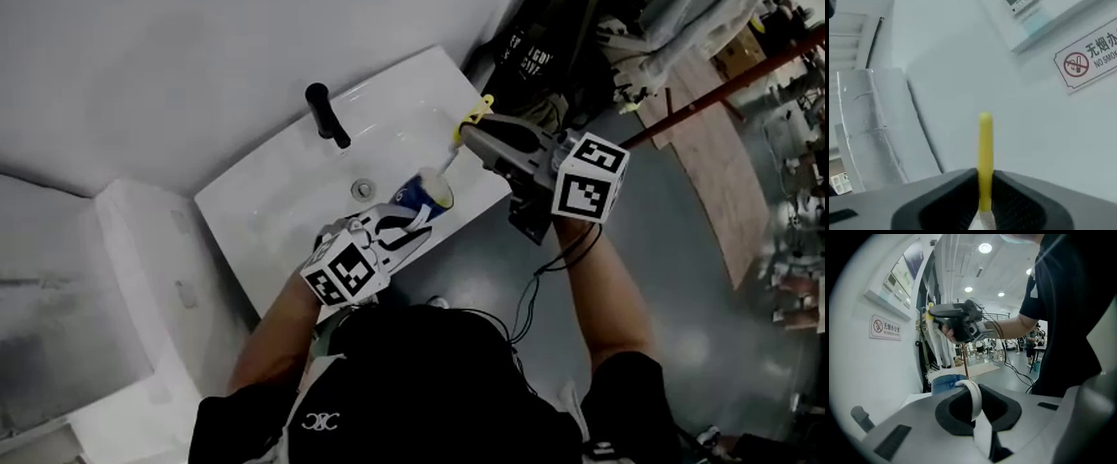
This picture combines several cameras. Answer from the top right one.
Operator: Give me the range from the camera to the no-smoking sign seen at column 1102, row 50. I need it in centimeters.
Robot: 23.8 cm
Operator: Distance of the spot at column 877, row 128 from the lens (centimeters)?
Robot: 59.7 cm
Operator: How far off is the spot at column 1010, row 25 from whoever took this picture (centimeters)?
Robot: 33.7 cm
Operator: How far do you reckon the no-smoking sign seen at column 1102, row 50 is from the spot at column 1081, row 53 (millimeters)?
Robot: 56 mm
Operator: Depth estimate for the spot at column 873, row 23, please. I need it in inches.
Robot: 42.0 in
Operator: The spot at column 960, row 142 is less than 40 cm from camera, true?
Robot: No
